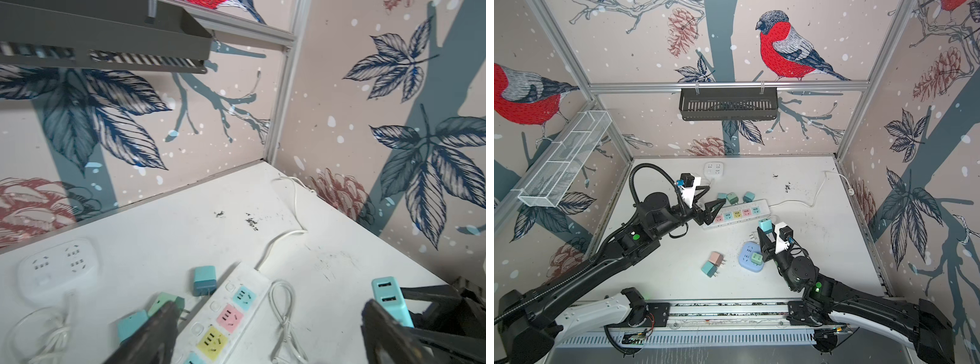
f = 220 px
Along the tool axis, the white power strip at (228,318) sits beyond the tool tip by 6.7 inches.
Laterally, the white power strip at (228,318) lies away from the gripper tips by 2.5 inches left.
